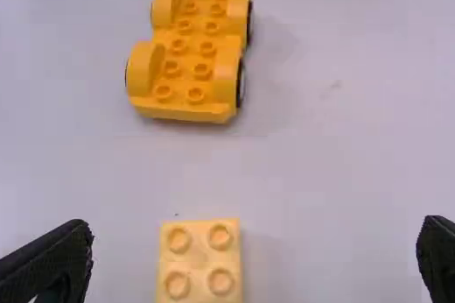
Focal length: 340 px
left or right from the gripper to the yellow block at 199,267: left
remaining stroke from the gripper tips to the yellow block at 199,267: 0.02 meters
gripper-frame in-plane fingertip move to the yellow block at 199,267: 0.02 meters left, 0.04 meters down
